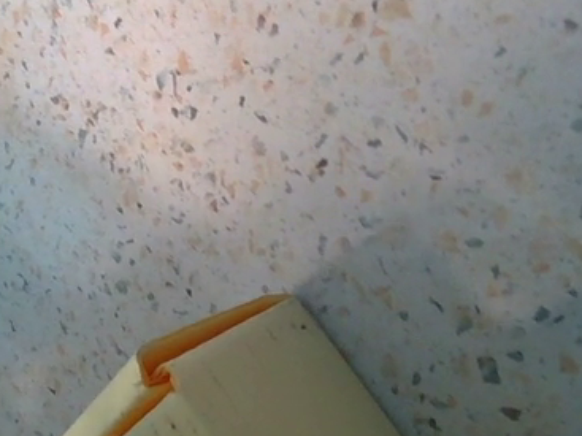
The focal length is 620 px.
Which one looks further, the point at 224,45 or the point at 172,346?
the point at 224,45

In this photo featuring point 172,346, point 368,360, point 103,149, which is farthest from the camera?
point 103,149

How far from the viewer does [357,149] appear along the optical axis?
108 mm

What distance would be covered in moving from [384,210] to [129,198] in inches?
2.39

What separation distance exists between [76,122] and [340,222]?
70 mm

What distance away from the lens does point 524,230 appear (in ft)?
0.315

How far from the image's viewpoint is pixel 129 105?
0.441 feet

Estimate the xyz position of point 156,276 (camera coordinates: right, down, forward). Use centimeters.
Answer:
(-3.0, 1.3, 13.7)

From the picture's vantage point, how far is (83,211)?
147 mm

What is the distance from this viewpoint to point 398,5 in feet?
0.334

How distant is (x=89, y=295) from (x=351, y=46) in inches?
3.44

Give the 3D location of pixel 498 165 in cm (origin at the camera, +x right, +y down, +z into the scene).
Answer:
(3.1, -0.8, 9.7)

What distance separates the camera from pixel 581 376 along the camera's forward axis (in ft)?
0.308

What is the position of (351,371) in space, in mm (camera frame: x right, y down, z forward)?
(11, 28, 112)

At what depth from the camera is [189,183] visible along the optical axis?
0.421 feet

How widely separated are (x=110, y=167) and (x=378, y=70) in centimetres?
6.6

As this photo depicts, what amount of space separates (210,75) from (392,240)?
4.8 cm

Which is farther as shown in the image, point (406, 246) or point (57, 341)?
point (57, 341)

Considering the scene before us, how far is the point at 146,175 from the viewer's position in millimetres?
134

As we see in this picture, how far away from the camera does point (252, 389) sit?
0.090m

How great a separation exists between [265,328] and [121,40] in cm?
7.2

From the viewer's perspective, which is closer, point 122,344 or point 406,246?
point 406,246

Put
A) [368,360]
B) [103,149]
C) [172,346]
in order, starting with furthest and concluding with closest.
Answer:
[103,149], [368,360], [172,346]
